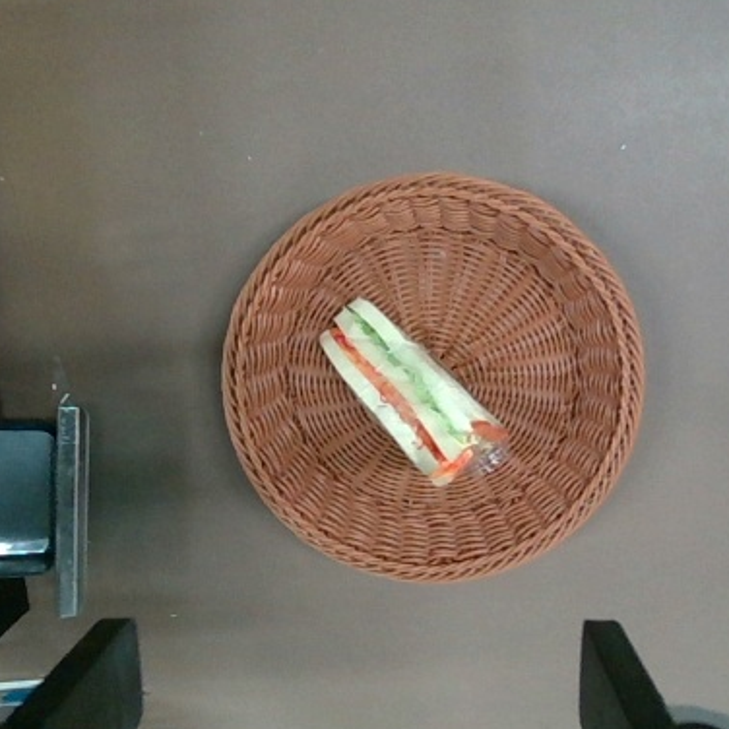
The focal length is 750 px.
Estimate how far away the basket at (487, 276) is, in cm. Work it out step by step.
Actual span ~ 29.0 cm
Opposite edges: (223, 378), (642, 378)
Span in the image = 642 - 223 = 419 px
Distance = focal length * actual span / span in the image = 750 * 29.0 / 419 = 51.9 cm
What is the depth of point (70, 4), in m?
0.515
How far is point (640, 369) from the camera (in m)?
0.514
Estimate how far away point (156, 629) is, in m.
0.637
